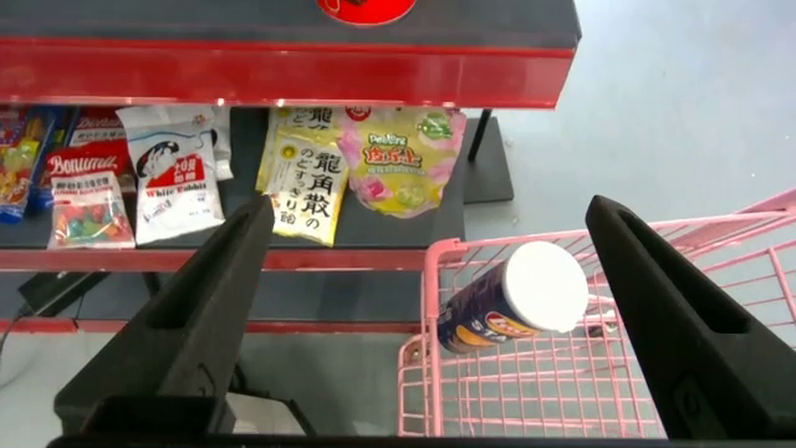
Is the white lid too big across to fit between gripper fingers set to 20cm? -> no
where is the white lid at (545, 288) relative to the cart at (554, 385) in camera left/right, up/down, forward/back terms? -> 28.3cm to the left; 34.3cm up; 71.9cm back
